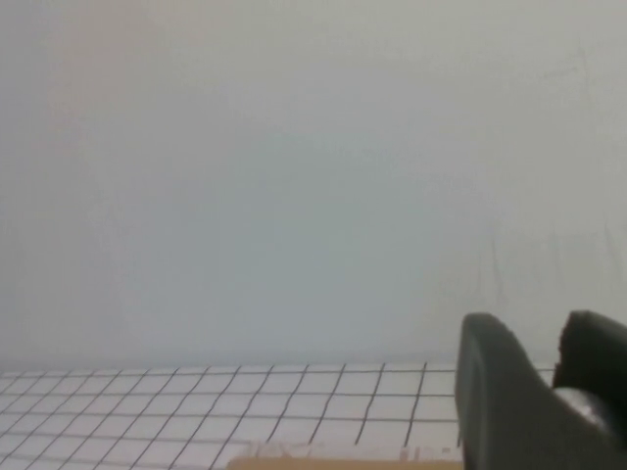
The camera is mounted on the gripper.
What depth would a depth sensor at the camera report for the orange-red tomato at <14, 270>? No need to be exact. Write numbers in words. not in this picture
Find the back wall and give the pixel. <294, 148>
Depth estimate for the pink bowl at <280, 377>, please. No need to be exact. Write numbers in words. not in frame
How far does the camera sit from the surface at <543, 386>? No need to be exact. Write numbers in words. eighty-three millimetres
